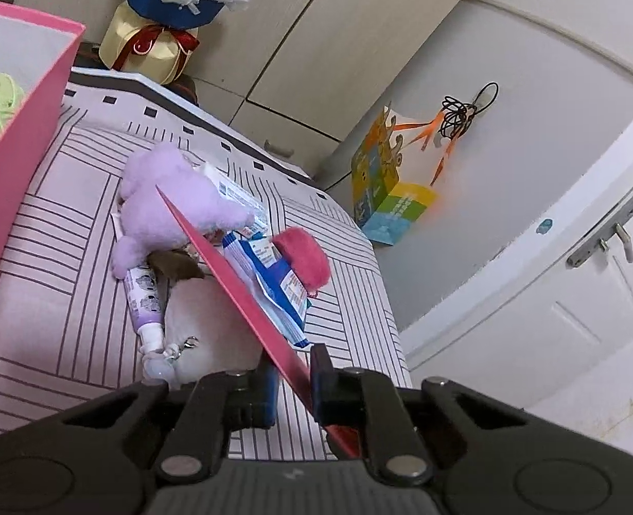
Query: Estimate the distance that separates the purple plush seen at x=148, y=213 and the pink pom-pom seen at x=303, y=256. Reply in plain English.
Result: That's roughly 15.2 centimeters.
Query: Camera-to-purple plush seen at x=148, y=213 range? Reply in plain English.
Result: About 25.4 centimeters from the camera.
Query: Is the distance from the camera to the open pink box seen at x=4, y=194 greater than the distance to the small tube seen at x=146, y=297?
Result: no
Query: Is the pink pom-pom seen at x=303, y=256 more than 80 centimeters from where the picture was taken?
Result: no
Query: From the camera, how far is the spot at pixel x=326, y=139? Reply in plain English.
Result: Estimated at 116.3 centimeters.
